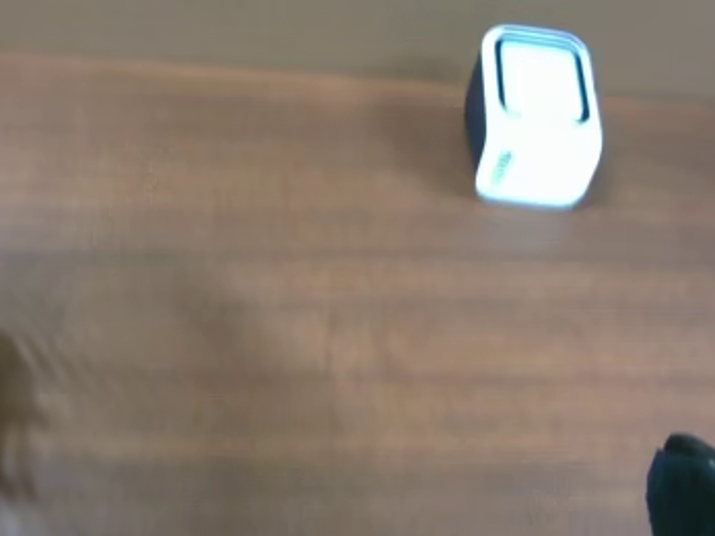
### Which is nearer to us in this shot, point <499, 460> or point <648, 201>?
[A] point <499, 460>
[B] point <648, 201>
[A]

### depth from camera for point <573, 69>
[A] 11.5 inches
[B] 37.6 inches
[C] 20.8 inches
[C]

### Tell me the distance from the viewpoint to point <122, 38>.
[A] 22.1 inches
[B] 13.0 inches
[C] 7.6 inches
[D] 4.5 inches
[A]

### How far off is point <446, 11> from whoever took this picture?
[A] 179.3 inches
[B] 90.3 inches
[C] 22.9 inches
[D] 45.5 inches
[C]

### What's the range from the camera to point <66, 215>?
[A] 17.5 inches
[B] 11.5 inches
[A]

### Give the depth of point <196, 40> relative to the camera.
[A] 12.3 inches
[B] 6.7 inches
[C] 22.6 inches
[D] 3.7 inches
[C]

### Tell me how far it is between point <446, 11> and point <648, 201>.
[A] 5.0 inches
[B] 9.2 inches
[C] 16.8 inches
[D] 2.8 inches
[B]

